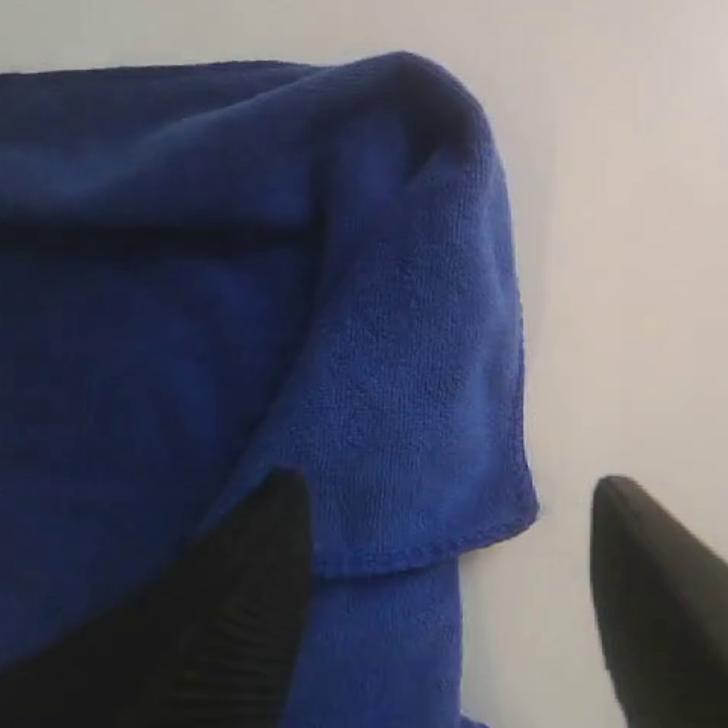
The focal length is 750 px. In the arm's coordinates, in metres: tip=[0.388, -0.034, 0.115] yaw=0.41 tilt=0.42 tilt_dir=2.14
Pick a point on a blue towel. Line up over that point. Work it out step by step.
Blue towel: at (240, 269)
Spot straight below the gripper: (458, 476)
Gap right in the image ~ -0.064 m
Gap up in the image ~ 0.054 m
Image right, in the arm's axes = (cos(yaw), sin(yaw)) = (cos(0.41), sin(0.41)) = (0.917, 0.399)
Image up, in the arm's axes = (-sin(yaw), cos(yaw)) = (-0.399, 0.917)
Move = gap right * image right + gap up * image up = -0.064 * (0.917, 0.399) + 0.054 * (-0.399, 0.917) = (-0.080, 0.024) m
Target = tip + move = (0.388, -0.034) + (-0.080, 0.024) = (0.308, -0.010) m
Distance to move = sqrt((-0.080)**2 + 0.024**2) = 0.084 m
Lined up already (within 0.02 m)? 0.084 >= 0.02, so no
